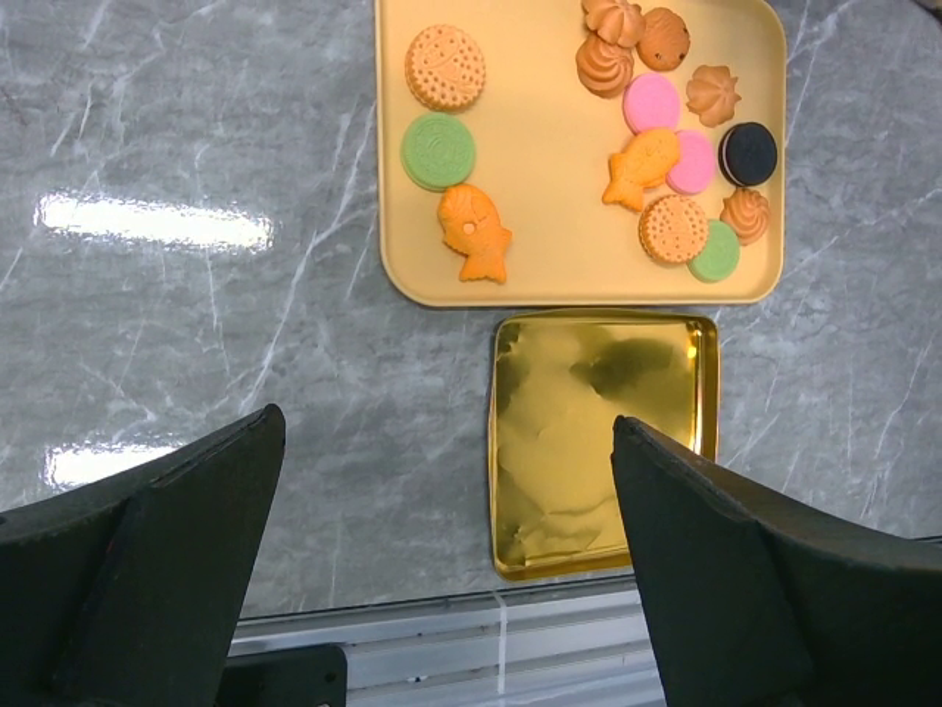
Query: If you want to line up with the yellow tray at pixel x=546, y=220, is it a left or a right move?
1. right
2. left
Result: 1. right
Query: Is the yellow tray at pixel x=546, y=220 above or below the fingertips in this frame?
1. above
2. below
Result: 1. above
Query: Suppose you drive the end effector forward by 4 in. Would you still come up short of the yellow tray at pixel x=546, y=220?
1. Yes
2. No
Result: 1. Yes
